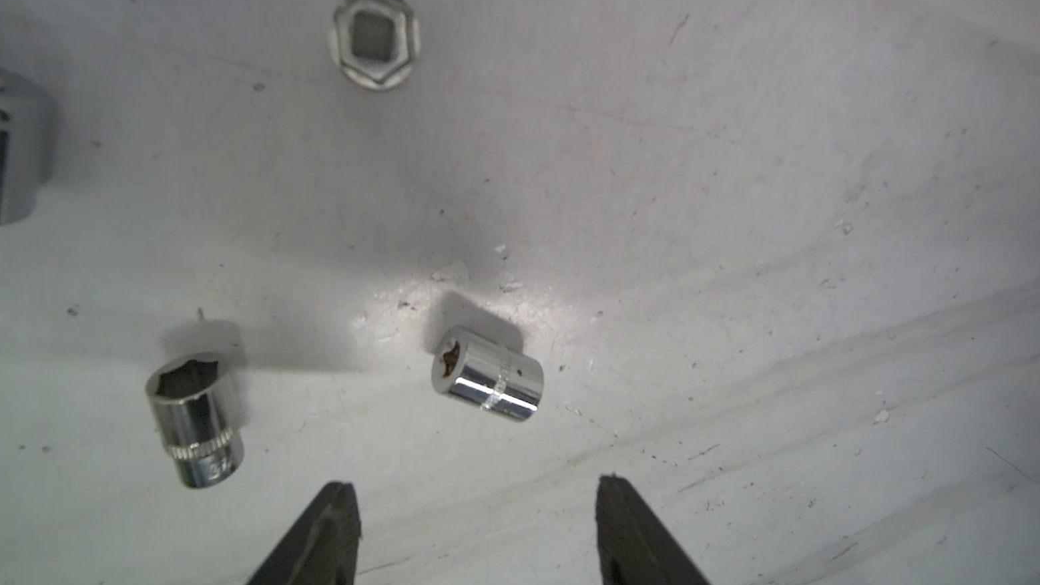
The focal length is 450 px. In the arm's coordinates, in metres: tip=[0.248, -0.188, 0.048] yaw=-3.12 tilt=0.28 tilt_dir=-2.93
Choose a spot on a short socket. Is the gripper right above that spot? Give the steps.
Short socket: pixel (191, 389)
Spot straight below the gripper: (425, 381)
Offset right in the picture ≈ -0.053 m
Offset up in the picture ≈ 0.019 m
Picture right, in the arm's axes = (cos(yaw), sin(yaw)) = (cos(-3.12), sin(-3.12)) = (-1.000, -0.022)
Picture up, in the arm's axes = (-sin(yaw), cos(yaw)) = (0.022, -1.000)
Move = offset right · picture right + offset up · picture up = -0.053 · (-1.000, -0.022) + 0.019 · (0.022, -1.000) = (0.053, -0.018) m
Goal = tip + move = (0.248, -0.188) + (0.053, -0.018) = (0.301, -0.206) m
Length of the move = √(0.053² + (-0.018)²) = 0.056 m
Lined up (within 0.02 m)? 0.056 ≥ 0.02, so no
